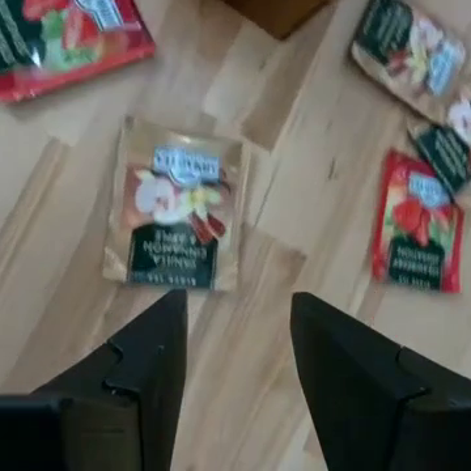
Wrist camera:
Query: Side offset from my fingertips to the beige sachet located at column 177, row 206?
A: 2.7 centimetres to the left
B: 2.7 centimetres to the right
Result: A
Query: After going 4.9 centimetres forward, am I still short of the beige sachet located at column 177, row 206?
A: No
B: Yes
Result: B
